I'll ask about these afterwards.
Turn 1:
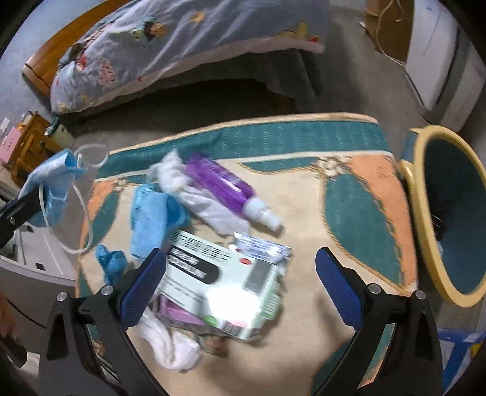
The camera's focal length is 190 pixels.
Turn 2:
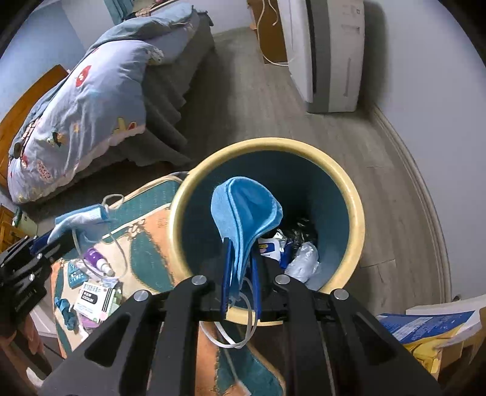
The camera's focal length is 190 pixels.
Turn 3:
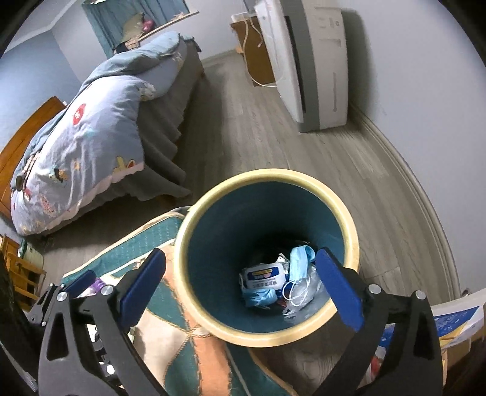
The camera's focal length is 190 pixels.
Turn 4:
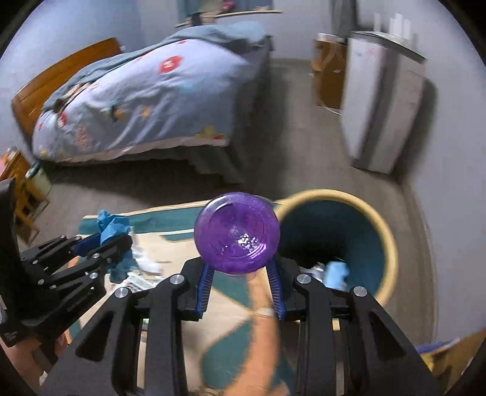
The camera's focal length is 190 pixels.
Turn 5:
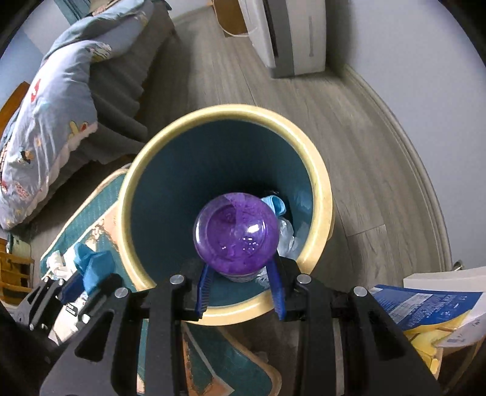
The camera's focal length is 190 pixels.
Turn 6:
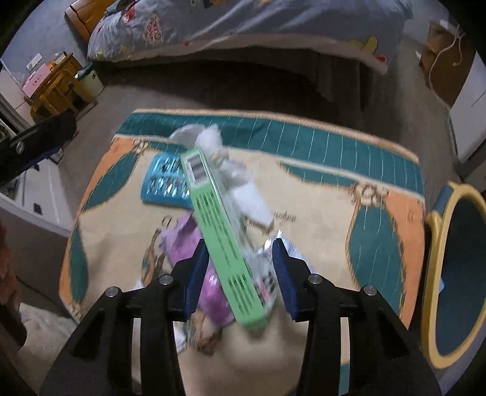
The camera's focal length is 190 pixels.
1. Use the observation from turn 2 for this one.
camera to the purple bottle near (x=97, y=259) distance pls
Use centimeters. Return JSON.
{"value_cm": 26.4}
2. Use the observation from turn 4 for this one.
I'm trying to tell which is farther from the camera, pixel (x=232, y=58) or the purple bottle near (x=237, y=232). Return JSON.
{"value": "pixel (x=232, y=58)"}
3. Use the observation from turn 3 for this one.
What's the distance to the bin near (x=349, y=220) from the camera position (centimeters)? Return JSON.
{"value_cm": 21.6}
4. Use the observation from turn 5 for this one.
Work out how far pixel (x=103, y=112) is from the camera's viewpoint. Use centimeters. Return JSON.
{"value_cm": 37.7}
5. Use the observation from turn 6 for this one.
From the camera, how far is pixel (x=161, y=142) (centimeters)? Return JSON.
{"value_cm": 25.0}
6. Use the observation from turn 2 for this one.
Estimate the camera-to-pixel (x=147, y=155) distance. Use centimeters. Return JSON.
{"value_cm": 52.6}
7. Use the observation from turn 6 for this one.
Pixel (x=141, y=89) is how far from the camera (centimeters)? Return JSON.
{"value_cm": 78.0}
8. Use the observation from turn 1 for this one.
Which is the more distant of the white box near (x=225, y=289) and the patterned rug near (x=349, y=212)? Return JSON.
{"value": "patterned rug"}
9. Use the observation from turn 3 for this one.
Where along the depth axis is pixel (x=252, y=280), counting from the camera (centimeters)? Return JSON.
{"value_cm": 40.5}
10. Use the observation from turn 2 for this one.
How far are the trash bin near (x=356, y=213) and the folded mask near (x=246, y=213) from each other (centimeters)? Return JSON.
{"value_cm": 16.0}
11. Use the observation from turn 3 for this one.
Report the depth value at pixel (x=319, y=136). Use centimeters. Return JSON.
{"value_cm": 69.0}
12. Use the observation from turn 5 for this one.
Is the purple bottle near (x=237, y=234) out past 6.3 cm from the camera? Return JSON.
{"value": true}
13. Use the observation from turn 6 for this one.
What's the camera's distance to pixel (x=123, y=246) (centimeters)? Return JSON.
{"value_cm": 20.1}
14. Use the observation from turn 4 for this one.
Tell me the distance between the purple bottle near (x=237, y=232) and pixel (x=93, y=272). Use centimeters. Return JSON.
{"value_cm": 12.3}
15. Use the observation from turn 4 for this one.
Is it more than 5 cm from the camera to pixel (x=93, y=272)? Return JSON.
{"value": true}
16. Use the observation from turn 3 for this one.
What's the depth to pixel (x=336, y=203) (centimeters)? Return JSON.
{"value_cm": 23.5}
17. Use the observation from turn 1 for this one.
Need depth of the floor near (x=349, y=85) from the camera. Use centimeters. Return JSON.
{"value_cm": 55.1}
